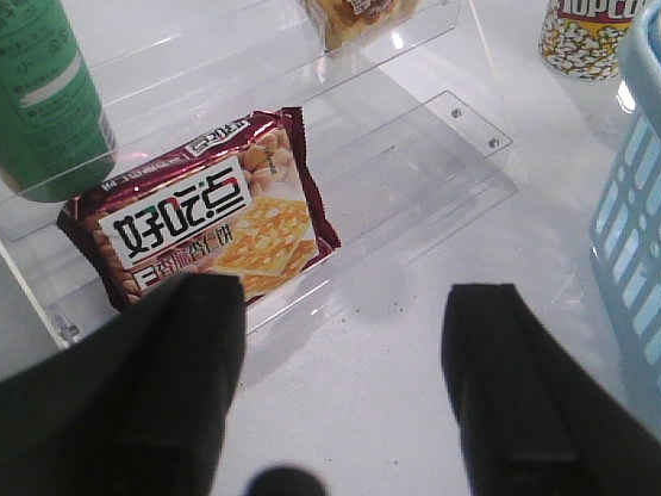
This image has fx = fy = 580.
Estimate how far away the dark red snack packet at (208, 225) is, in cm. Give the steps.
Physical size ≈ 13.5 cm
Edges: (101, 277), (309, 178)
Size in the image = √((309 - 101)² + (277 - 178)²) = 230 px
Depth = focal length × physical size / size in the image = 580 × 13.5 / 230 = 34.0 cm
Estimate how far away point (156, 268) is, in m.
0.33
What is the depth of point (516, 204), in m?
0.47
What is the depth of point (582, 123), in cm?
53.2
